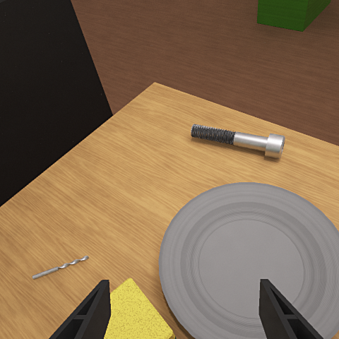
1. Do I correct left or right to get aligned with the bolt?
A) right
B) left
A
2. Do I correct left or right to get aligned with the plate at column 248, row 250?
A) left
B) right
B
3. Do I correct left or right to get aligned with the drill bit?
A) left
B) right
A
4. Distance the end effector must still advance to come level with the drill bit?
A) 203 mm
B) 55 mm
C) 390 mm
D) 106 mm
A
